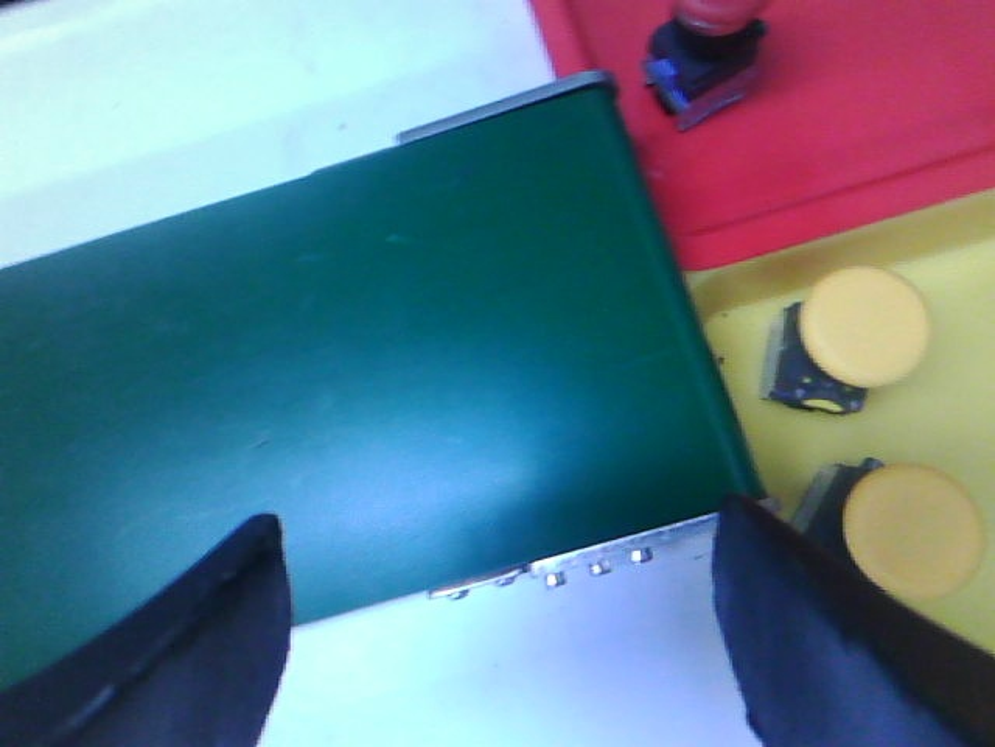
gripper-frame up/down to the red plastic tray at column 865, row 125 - Up 4.7 centimeters.
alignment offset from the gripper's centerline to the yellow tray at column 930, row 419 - Right 16.6 centimeters / down 5.8 centimeters.
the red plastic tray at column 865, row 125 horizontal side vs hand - Right.
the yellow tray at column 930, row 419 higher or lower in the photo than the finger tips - Higher.
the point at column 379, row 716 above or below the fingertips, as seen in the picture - Below.
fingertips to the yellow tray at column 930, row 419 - 25.0 centimeters.
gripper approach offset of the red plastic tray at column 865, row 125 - 24.4 centimeters.
